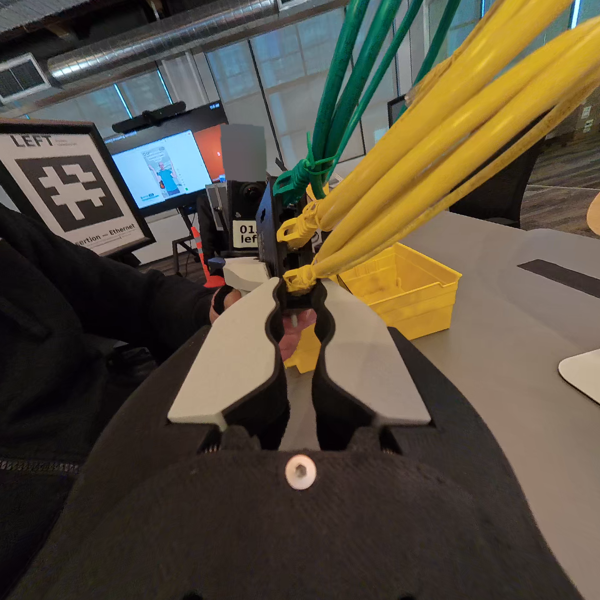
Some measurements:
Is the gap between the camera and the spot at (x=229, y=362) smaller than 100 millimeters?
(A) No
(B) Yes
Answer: B
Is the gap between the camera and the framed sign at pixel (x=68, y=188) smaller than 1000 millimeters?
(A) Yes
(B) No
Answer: A
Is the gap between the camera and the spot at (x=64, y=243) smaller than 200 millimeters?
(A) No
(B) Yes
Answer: A
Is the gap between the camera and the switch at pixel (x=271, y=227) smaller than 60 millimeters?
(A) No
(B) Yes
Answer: A
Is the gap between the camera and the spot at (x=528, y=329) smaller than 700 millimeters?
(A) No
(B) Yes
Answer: B
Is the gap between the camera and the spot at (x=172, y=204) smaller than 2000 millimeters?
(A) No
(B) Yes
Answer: A
